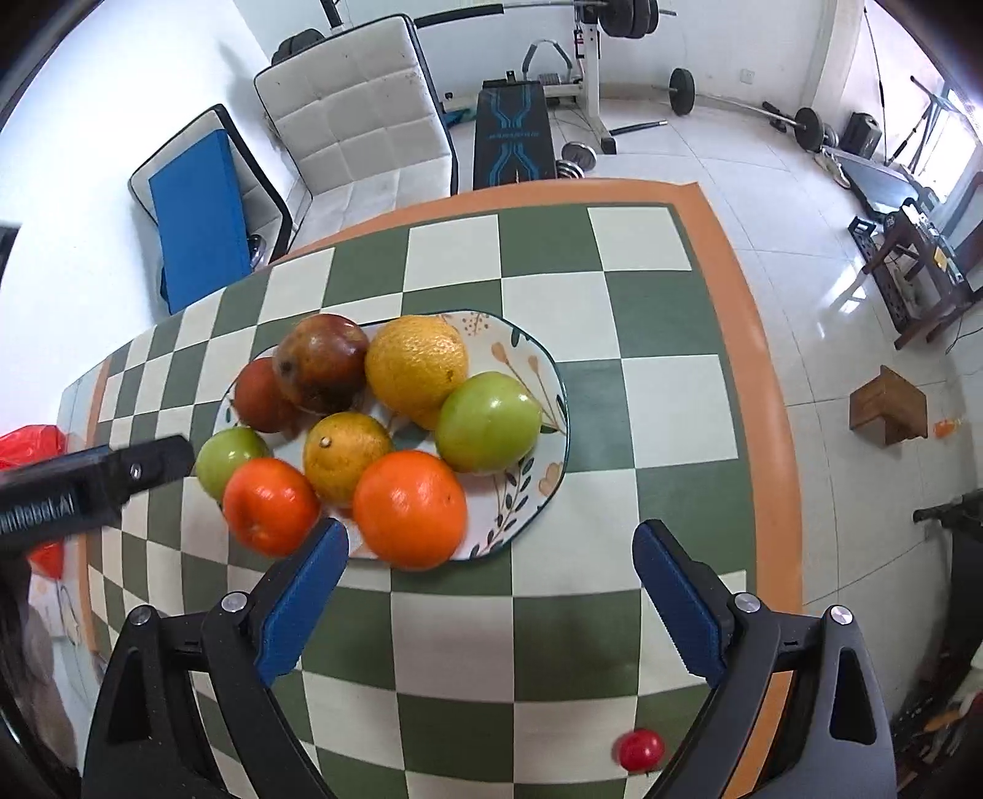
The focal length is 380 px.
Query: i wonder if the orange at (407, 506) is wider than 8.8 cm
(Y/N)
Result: N.
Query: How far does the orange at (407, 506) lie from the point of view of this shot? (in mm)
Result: 172 mm.
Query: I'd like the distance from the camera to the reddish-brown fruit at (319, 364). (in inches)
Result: 8.1 in.
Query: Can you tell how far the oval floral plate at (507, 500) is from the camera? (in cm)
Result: 22.0 cm.
